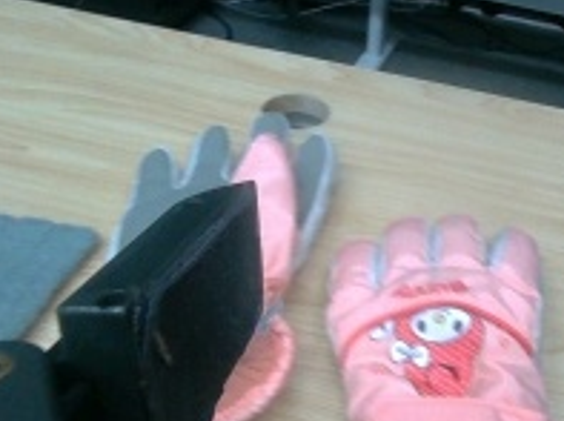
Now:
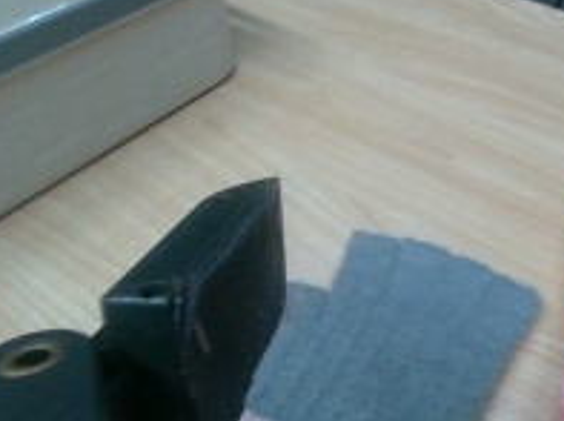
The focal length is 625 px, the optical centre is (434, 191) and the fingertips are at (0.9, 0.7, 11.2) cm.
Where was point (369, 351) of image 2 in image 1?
out of view
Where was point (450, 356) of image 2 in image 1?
[4, 289]
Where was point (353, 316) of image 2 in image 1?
out of view
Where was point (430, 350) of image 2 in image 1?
out of view
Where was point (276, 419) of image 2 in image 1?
out of view
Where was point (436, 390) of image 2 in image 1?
out of view
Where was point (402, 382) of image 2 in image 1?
out of view
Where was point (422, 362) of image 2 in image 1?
out of view
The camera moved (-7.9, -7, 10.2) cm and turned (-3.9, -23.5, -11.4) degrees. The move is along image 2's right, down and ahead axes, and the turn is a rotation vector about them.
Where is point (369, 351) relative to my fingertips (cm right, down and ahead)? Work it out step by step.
In image 1: out of view, so can't triangulate
Estimated depth ≈ 24.9 cm
Right of the camera = (x - centre x) * depth / focal length = (369 - 434) * 24.9 / 625 = -2.6 cm
Down from the camera = (y - centre y) * depth / focal length = (351 - 191) * 24.9 / 625 = 6.4 cm
Offset = (right, down, depth) - fingertips = (-2.6, 6.4, 24.9) - (0.9, 0.7, 11.2) = (-3.5, 5.7, 13.7) cm
Between the fingers? no
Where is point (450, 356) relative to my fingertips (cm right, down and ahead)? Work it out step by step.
In image 1: (4, 289)
Lens distortion: small
With the camera's turn undone = (4, 289) rotated by (3.9, 23.5, 11.4) degrees = (307, 184)
Disparity in y = 184 - 356 = -172 px
Pixels from centre = 184 - 191 = -7 px
Depth = (focal length * move down - pixels from centre * move ahead) / disparity = (625 * (-7) - (-7) * 10.2) / (-172) = (-4375 - (-71.4)) / (-172) = -4303.6 / (-172) = 25.0 cm
Right of the camera = (x - centre x) * depth / focal length = (450 - 434) * 25.0 / 625 = 0.6 cm
Down from the camera = (y - centre y) * depth / focal length = (356 - 191) * 25.0 / 625 = 6.6 cm
Offset = (right, down, depth) - fingertips = (0.6, 6.6, 25.0) - (0.9, 0.7, 11.2) = (-0.3, 5.9, 13.8) cm
Between the fingers? no
